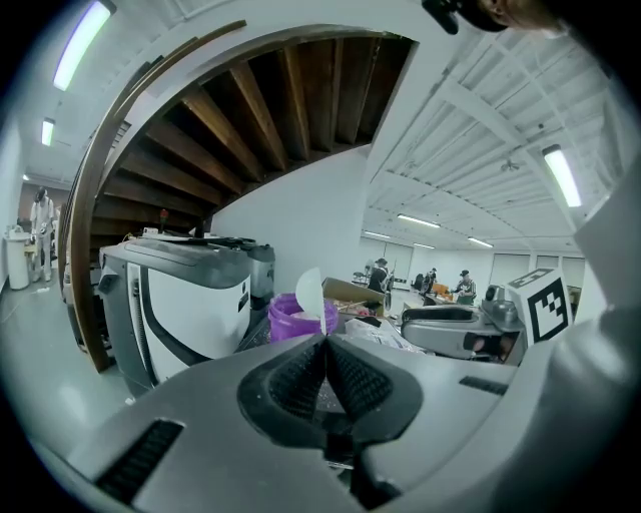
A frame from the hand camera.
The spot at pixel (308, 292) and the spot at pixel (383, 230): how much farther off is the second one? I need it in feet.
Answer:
13.5 feet
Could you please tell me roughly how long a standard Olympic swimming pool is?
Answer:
50 metres
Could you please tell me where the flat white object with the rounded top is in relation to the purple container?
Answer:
It is sticking up in or right by the purple container.
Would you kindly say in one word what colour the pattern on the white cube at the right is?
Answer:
Black
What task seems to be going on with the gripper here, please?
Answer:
Possibly reaching toward the purple container
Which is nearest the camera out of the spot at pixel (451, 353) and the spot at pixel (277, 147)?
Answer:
The spot at pixel (451, 353)
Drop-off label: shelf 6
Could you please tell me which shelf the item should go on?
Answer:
Shelf 6
